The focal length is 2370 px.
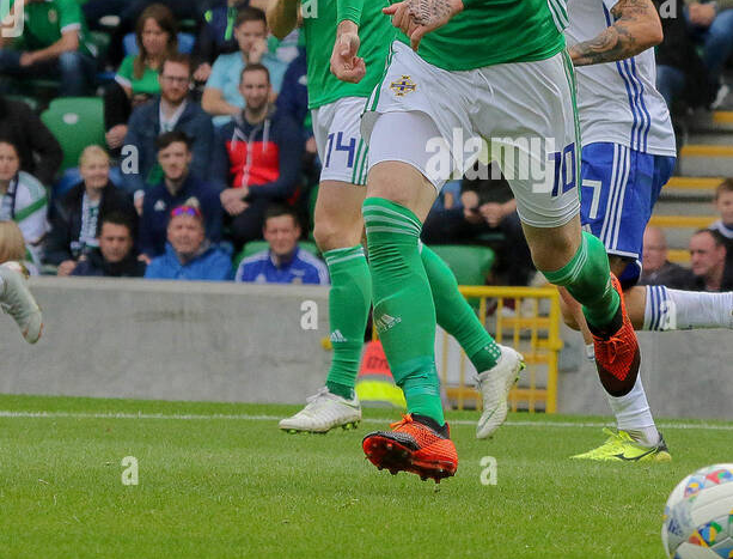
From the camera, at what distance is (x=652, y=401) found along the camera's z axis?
51.5 feet

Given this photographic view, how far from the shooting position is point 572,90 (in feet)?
28.9

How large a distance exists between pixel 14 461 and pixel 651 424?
2904mm

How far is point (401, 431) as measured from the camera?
7.77 m

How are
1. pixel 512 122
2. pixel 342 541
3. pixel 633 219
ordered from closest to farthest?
1. pixel 342 541
2. pixel 512 122
3. pixel 633 219

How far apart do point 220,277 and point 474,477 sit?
26.2ft

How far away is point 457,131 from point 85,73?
10.8 meters

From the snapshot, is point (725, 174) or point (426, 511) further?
point (725, 174)

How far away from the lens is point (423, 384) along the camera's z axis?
8115mm

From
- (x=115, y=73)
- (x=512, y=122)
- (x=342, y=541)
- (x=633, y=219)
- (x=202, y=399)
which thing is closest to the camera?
(x=342, y=541)

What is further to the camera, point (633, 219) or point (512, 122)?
point (633, 219)

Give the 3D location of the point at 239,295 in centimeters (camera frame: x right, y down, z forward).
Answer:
(-85, 10, 1605)

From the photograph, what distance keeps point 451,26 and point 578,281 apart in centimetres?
126

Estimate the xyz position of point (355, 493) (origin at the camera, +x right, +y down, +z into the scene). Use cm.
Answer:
(-4, 76, 842)

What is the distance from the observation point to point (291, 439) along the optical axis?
1138 cm

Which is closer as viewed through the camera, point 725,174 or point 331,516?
point 331,516

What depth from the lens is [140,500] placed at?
798cm

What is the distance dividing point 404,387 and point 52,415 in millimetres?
5189

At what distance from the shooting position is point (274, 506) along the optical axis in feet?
25.7

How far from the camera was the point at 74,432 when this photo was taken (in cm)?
1157

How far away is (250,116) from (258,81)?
299mm

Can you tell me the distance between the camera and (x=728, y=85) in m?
18.4

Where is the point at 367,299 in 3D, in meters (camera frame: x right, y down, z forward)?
(0.01, 0.10, 11.22)
